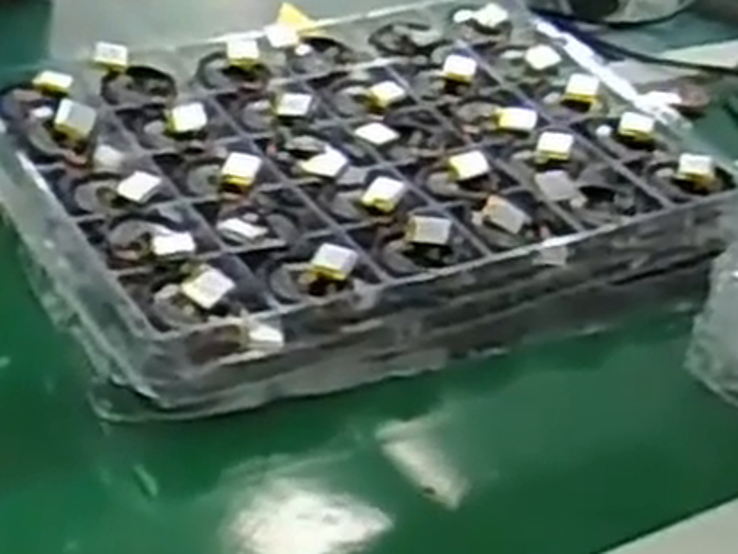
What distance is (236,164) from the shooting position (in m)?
0.829

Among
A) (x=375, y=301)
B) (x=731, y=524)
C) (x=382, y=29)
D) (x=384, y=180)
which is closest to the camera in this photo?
(x=731, y=524)

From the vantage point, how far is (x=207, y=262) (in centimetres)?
72.2

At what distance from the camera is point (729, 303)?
0.756 m

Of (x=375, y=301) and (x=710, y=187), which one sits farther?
(x=710, y=187)

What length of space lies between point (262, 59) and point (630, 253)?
28.9 cm

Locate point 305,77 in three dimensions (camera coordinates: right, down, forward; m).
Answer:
(-0.044, -0.138, 0.932)

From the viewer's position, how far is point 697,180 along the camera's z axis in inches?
34.20

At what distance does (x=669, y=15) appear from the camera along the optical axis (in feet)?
4.157

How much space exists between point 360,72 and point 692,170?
237mm

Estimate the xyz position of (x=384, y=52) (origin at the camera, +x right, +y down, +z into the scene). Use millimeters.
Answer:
(11, -162, 970)

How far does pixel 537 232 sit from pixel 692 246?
122 mm

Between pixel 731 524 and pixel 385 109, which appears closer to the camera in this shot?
pixel 731 524

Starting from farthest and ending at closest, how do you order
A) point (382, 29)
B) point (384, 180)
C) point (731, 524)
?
point (382, 29) → point (384, 180) → point (731, 524)

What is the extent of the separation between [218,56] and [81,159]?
0.158m

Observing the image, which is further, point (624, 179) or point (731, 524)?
point (624, 179)

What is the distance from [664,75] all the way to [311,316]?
51.1 centimetres

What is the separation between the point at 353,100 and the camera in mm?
919

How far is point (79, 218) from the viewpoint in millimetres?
748

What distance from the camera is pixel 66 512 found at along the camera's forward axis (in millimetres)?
673

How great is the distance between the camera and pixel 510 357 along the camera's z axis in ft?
2.665

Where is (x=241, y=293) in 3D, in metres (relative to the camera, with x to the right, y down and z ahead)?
(-0.066, 0.008, 0.704)

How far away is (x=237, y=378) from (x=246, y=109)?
0.256 m
